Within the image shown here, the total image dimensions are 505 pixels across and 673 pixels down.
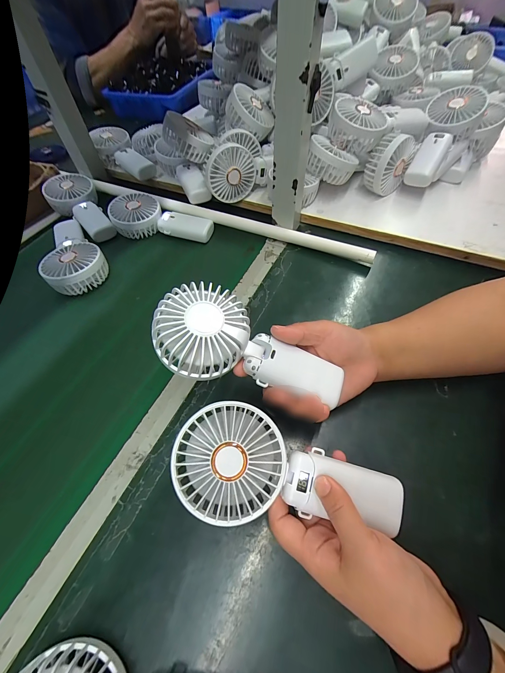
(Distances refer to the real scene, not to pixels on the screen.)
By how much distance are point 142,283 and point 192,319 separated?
25.1cm

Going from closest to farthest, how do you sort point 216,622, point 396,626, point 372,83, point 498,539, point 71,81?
point 396,626 → point 216,622 → point 498,539 → point 372,83 → point 71,81

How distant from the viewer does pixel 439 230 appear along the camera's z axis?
1.464 ft

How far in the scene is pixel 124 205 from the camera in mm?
477

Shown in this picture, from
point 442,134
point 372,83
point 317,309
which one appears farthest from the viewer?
point 372,83

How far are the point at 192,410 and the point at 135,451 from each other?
7.0cm

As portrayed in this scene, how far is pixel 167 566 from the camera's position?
238 millimetres

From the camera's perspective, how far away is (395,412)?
1.012 feet

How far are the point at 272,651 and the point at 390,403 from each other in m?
0.239

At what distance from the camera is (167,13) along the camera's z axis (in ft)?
2.370

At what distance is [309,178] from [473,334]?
34.8 cm

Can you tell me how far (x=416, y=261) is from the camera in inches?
17.19

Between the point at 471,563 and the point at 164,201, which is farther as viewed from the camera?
the point at 164,201

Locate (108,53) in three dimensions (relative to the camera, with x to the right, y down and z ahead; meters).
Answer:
(-0.393, -0.774, 0.757)

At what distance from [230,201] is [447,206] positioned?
1.244ft

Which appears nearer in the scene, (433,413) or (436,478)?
(436,478)

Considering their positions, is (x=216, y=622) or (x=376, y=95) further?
(x=376, y=95)

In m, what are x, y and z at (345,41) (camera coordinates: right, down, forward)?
(0.171, -0.542, 0.510)

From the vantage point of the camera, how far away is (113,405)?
338 millimetres

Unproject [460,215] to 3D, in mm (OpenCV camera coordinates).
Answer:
(349, -203, 465)

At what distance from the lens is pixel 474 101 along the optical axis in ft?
1.499

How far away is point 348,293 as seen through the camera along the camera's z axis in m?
0.403

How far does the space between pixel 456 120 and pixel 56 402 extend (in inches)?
30.08
